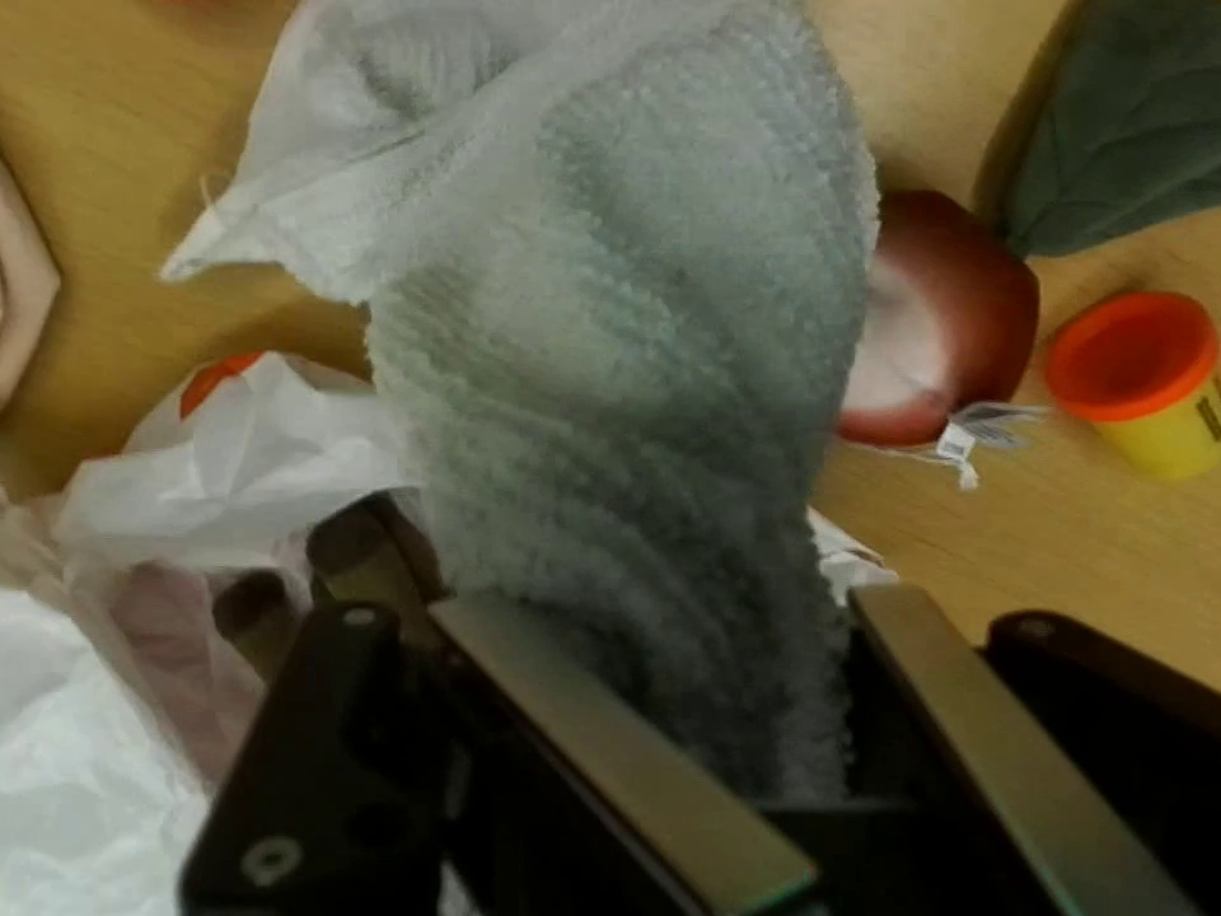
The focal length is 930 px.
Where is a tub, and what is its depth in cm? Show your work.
Location: (1137, 370)
Edge pixels: (1119, 294), (1155, 473)
Size in pixels = √((1155 - 1119)² + (473 - 294)²) = 183 px
Physical size ≈ 6.4 cm
Depth = focal length × physical size / size in pixels = 930 × 6.4 / 183 = 32.5 cm
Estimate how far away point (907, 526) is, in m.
0.390
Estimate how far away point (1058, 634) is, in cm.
12.8
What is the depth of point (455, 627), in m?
0.118
